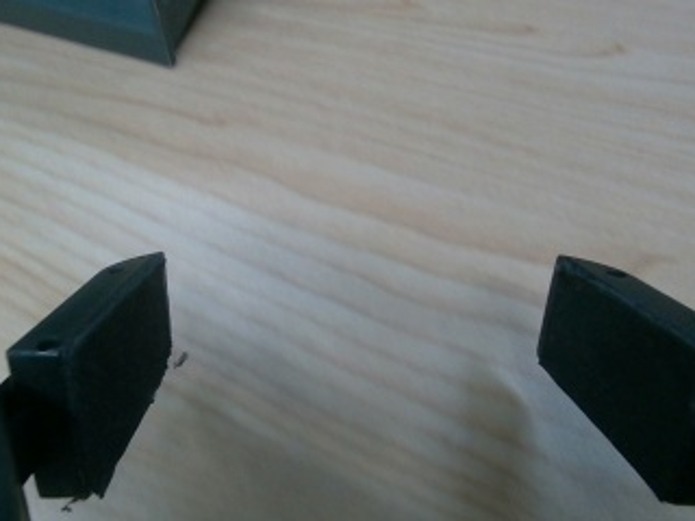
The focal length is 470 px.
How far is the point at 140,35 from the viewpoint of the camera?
0.533 ft

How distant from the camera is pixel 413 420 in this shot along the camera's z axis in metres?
0.11

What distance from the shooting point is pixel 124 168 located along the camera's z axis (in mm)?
143

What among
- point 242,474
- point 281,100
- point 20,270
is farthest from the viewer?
point 281,100

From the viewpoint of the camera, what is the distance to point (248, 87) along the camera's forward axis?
0.17m

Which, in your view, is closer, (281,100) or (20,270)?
(20,270)

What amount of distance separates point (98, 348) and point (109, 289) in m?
0.01

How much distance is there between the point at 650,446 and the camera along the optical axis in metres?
0.07

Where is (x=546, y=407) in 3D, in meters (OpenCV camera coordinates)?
(0.045, 0.034, 0.112)

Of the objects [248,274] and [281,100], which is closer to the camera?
[248,274]

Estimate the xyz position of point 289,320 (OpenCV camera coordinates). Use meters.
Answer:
(-0.015, 0.015, 0.119)

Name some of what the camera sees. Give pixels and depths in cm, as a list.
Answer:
- light wooden table [370,196]: 14.2 cm

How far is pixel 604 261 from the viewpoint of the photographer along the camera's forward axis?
13.4 cm

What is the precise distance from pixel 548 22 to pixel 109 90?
17.2 cm

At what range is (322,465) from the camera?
0.333 ft

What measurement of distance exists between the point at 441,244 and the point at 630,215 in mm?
57

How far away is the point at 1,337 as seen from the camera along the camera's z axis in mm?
111
